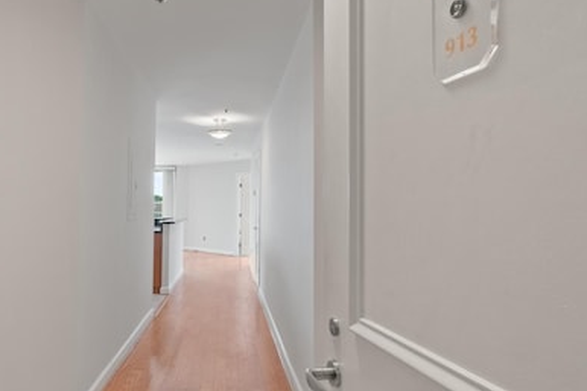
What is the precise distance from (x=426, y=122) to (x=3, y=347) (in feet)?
7.10

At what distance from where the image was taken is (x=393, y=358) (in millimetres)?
606

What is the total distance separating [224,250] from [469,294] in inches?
380

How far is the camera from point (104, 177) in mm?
2337

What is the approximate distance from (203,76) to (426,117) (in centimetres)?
321

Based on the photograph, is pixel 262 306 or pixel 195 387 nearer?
pixel 195 387

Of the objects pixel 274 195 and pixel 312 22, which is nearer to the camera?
pixel 312 22

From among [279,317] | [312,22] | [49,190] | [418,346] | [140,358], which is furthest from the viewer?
[279,317]

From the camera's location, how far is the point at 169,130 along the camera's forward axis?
18.5 ft

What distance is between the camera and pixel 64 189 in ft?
6.14

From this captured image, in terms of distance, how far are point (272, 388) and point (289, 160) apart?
175 cm

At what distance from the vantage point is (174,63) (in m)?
3.03

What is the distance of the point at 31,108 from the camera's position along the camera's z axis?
1.74 meters

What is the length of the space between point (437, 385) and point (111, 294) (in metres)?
2.55

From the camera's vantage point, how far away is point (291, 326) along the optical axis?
282 centimetres

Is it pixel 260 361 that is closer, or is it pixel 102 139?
pixel 102 139

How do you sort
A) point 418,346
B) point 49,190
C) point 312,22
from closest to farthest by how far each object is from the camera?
point 418,346
point 49,190
point 312,22

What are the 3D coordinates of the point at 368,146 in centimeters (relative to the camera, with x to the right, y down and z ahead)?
(13, -9, 71)

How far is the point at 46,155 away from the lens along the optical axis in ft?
5.90

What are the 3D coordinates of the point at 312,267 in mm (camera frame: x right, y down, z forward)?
(82, 425, 2187)

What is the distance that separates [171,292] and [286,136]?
332cm

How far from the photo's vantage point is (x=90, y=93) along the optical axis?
6.84ft

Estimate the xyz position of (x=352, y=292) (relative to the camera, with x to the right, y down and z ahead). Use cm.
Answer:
(10, 19, 73)
